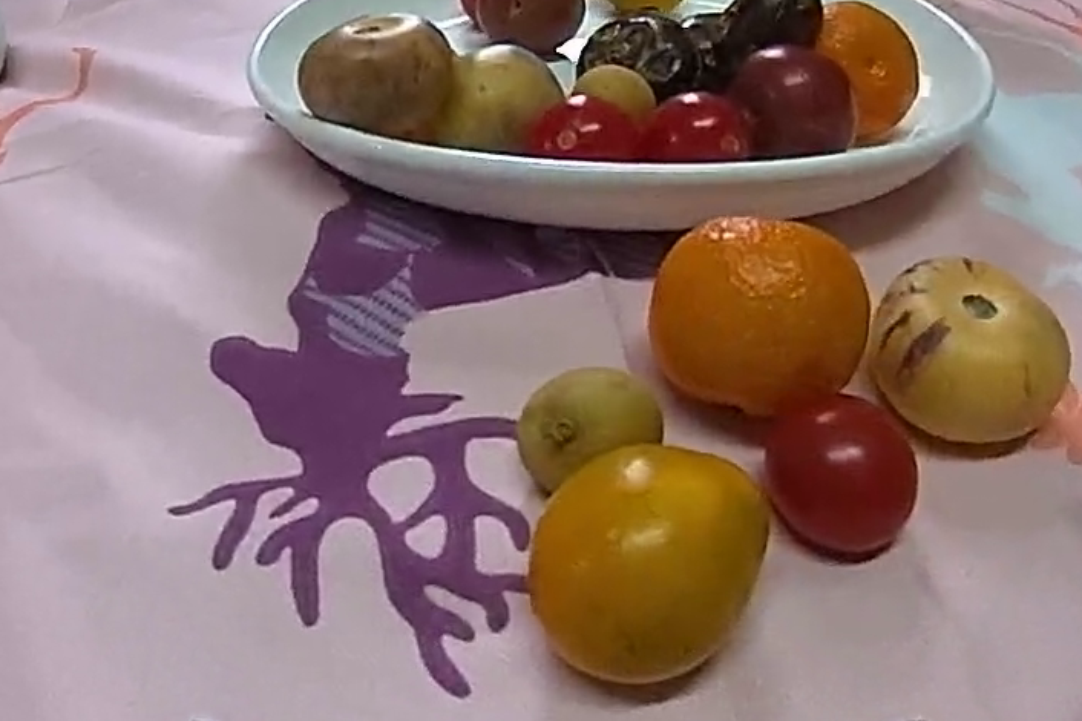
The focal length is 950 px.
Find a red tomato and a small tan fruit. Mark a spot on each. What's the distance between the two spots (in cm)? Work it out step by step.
Red tomato: at (842, 476), depth ≈ 16.7 cm
Small tan fruit: at (589, 424), depth ≈ 17.1 cm
Gap in the image plane ≈ 4.7 cm
Depth gap = 17.1 - 16.7 = 0.4 cm
Straight-line distance = √(gap in the image plane² + depth gap²) = √(4.7² + 0.4²) = 4.7 cm
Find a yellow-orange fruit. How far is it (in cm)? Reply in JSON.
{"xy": [647, 559], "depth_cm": 14.1}
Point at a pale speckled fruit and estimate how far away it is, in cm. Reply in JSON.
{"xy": [966, 352], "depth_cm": 18.1}
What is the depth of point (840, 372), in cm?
18.3
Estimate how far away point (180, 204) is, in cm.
27.3
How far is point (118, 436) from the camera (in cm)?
20.4
